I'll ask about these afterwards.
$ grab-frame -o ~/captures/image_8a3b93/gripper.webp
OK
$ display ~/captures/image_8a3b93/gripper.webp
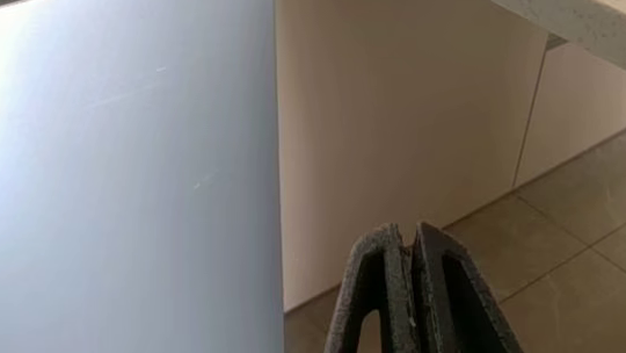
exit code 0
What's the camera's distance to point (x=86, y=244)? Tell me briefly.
From the viewpoint of this photo, point (x=86, y=244) is 34.0 inches away.
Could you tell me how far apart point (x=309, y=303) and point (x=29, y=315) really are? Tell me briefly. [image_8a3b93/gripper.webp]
distance from point (x=309, y=303) to point (x=29, y=315) is roughly 25.6 inches
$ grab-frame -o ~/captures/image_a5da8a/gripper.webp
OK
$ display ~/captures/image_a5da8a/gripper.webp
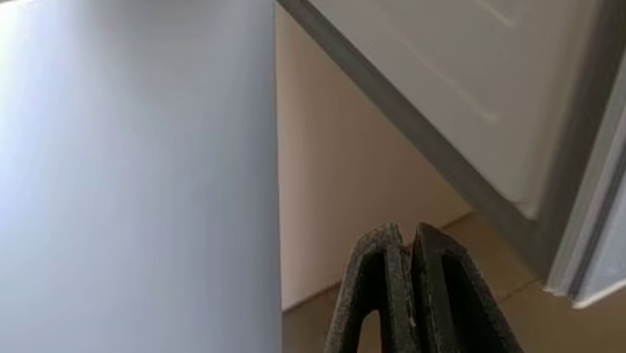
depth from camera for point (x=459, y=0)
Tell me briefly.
From the lens, point (x=459, y=0) is about 16.8 inches away.
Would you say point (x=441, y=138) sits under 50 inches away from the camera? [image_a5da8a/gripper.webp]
yes
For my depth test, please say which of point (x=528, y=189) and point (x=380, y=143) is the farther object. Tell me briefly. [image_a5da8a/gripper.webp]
Depth comparison of point (x=528, y=189) and point (x=380, y=143): the farther is point (x=380, y=143).
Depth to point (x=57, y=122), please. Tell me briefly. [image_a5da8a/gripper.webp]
Point (x=57, y=122) is at a depth of 30.3 inches.
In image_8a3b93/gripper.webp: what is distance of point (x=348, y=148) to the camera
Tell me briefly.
From the lens, point (x=348, y=148) is about 47.2 inches away.
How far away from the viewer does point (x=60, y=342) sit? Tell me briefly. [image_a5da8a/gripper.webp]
Along the camera's viewing axis, point (x=60, y=342) is 35.9 inches out.
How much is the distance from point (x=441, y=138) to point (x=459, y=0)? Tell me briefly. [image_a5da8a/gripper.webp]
The distance separating point (x=441, y=138) and point (x=459, y=0) is roughly 3.4 inches.
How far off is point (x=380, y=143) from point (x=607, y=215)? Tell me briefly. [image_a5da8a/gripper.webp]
The segment joining point (x=607, y=215) and point (x=380, y=143) has a length of 35.0 inches.
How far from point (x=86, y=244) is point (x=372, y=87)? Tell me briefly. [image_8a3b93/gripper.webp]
Between point (x=372, y=87) and point (x=86, y=244), the distance is 20.0 inches.
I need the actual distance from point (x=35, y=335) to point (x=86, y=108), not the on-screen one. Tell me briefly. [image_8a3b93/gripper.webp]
The distance separating point (x=35, y=335) and point (x=86, y=108) is roughly 11.5 inches.
